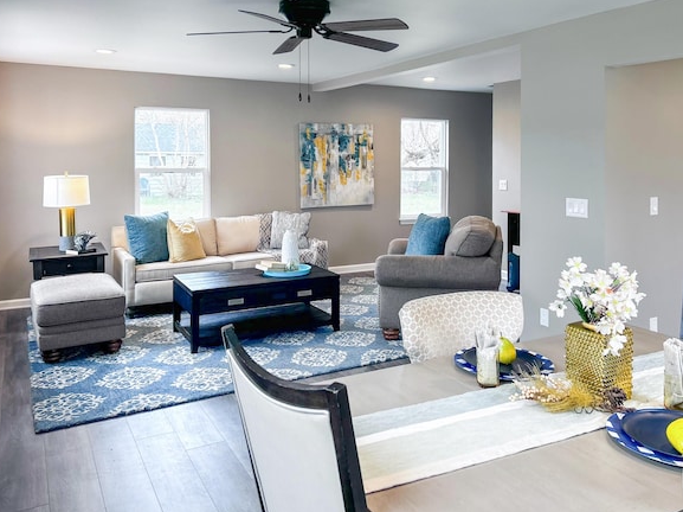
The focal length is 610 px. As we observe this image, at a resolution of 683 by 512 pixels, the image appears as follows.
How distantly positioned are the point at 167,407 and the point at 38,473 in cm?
87

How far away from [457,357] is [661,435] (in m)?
0.68

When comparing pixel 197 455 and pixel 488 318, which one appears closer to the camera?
pixel 488 318

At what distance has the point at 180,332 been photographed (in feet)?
16.7

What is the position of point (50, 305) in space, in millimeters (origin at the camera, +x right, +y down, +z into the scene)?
(-2027, 342, 4249)

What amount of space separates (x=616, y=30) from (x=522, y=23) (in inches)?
25.1

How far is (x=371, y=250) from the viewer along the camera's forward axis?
27.1 ft

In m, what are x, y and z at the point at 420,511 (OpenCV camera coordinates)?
(0.15, 0.48, 1.15)

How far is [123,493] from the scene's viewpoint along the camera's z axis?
8.62 ft

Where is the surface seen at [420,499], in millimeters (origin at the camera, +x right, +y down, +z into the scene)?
(155, 477, 1192)

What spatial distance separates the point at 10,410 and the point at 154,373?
89 cm

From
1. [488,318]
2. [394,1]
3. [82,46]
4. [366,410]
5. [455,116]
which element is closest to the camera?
[366,410]

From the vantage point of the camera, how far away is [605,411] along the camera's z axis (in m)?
1.57

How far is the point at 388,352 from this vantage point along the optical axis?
462cm

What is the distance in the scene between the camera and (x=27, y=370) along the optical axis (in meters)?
4.23

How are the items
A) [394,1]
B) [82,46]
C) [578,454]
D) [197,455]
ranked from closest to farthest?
[578,454], [197,455], [394,1], [82,46]

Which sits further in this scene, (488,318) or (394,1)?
(394,1)

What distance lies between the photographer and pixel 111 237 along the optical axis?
6.42 m

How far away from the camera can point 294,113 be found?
299 inches

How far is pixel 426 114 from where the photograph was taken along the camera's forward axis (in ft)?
27.6

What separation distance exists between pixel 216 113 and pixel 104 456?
193 inches

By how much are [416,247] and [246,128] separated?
9.76 feet

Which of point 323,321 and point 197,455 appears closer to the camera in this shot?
point 197,455
